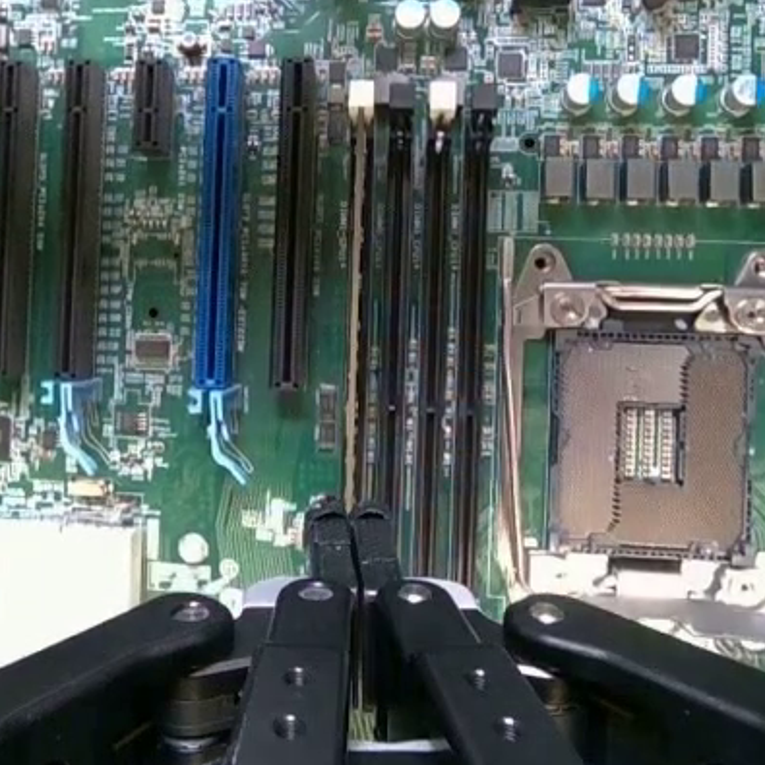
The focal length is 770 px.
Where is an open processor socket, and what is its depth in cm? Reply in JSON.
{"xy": [647, 428], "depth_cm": 19.8}
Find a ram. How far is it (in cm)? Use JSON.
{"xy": [357, 291], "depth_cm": 20.5}
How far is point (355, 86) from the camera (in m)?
0.194
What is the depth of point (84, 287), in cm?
21.4
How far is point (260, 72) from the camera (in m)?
0.215
